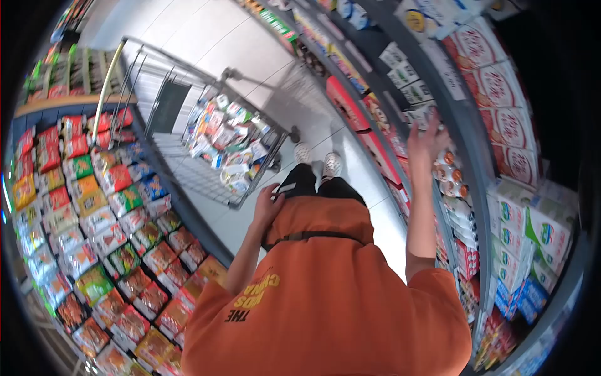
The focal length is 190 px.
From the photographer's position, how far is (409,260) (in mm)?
377

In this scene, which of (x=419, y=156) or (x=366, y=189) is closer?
(x=419, y=156)

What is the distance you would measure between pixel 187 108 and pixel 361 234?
0.953 m

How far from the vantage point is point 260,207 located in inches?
20.86

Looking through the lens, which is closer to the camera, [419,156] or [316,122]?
[419,156]

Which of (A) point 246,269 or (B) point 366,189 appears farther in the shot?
(B) point 366,189

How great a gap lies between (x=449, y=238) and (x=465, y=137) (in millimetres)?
528

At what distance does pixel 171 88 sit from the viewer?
642 millimetres

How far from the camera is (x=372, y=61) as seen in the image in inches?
16.91

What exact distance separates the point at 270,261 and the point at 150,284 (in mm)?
1281

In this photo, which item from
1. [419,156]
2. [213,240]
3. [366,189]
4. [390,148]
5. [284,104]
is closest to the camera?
[419,156]

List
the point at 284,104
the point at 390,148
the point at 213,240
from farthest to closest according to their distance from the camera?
the point at 213,240 > the point at 284,104 > the point at 390,148

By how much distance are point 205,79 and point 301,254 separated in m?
0.959

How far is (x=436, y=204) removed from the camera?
538 millimetres

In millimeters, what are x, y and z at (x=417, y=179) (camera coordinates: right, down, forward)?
(252, -28, 353)

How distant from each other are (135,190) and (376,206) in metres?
1.965

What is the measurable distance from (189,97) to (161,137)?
3.621 feet

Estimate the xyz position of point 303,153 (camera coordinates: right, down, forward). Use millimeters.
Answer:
(39, -264, 1279)

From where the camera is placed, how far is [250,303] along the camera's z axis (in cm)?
23.9

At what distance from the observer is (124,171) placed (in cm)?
110.5

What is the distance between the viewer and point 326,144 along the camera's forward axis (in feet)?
4.286

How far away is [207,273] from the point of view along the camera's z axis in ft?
4.455

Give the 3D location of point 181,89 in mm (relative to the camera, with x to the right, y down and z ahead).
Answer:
(-547, -481, 690)
